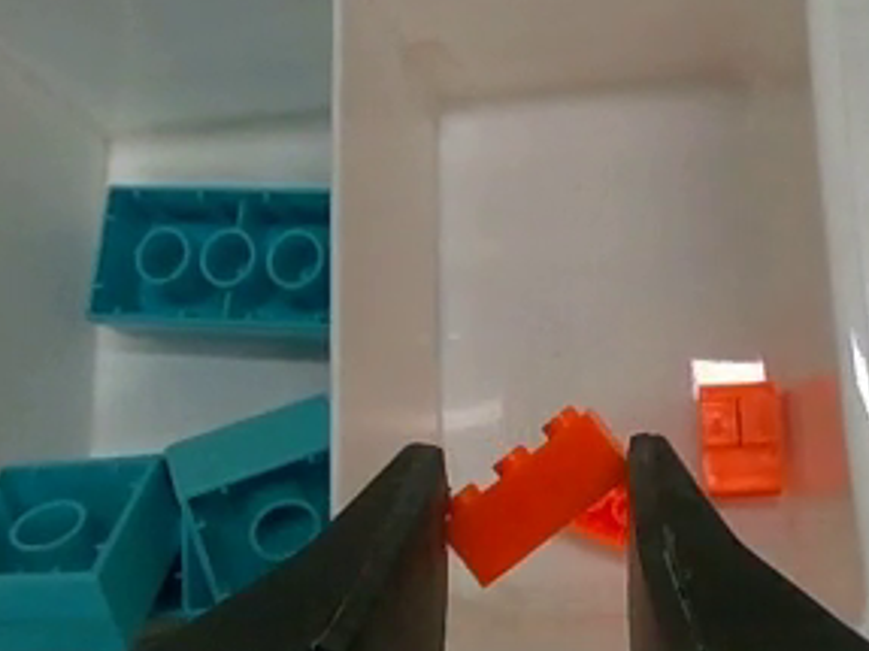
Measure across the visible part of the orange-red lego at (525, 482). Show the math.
True span ≈ 1.1 cm
Edges: (506, 454), (560, 531)
Span in the image = √((560 - 506)² + (531 - 454)²) = 94 px
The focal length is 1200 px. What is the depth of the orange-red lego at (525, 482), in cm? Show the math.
Depth = focal length · true span / span in the image = 1200 · 1.1 / 94 = 14.0 cm
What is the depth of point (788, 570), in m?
0.24
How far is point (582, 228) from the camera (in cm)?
27.5
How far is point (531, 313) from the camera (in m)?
0.27
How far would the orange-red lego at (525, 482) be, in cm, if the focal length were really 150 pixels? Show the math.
Depth = focal length · true span / span in the image = 150 · 1.1 / 94 = 1.8 cm
